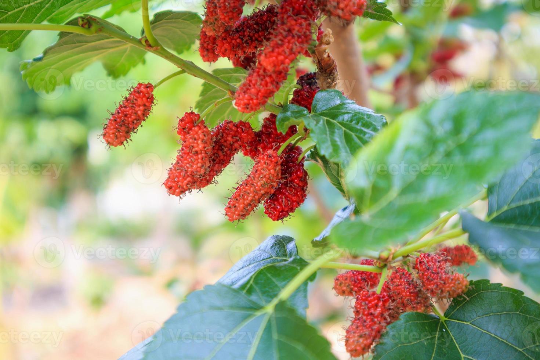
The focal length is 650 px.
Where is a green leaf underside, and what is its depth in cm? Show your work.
Pixel: (79, 59)
Edge pixels: (21, 71), (144, 50)
Size in the image = √((144 - 21)² + (71 - 50)²) = 125 px
Actual size ≈ 5.3 cm
Depth = focal length × actual size / size in the image = 650 × 5.3 / 125 = 27.6 cm
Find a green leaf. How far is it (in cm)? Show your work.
Pixel: (235, 331)
Edge pixels: (162, 327), (326, 340)
Size in the image = √((326 - 162)² + (340 - 327)²) = 165 px
Actual size ≈ 5.3 cm
Depth = focal length × actual size / size in the image = 650 × 5.3 / 165 = 20.9 cm
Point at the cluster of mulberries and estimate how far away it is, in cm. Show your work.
Pixel: (394, 296)
Edge pixels: (345, 331), (461, 251)
Size in the image = √((461 - 345)² + (331 - 251)²) = 141 px
Actual size ≈ 5.1 cm
Depth = focal length × actual size / size in the image = 650 × 5.1 / 141 = 23.5 cm
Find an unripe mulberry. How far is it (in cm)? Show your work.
Pixel: (190, 156)
Edge pixels: (181, 195), (198, 115)
Size in the image = √((198 - 181)² + (195 - 115)²) = 82 px
Actual size ≈ 2.9 cm
Depth = focal length × actual size / size in the image = 650 × 2.9 / 82 = 23.0 cm
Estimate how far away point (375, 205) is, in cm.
19.0
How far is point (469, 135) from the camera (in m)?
0.177
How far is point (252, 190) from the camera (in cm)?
23.0
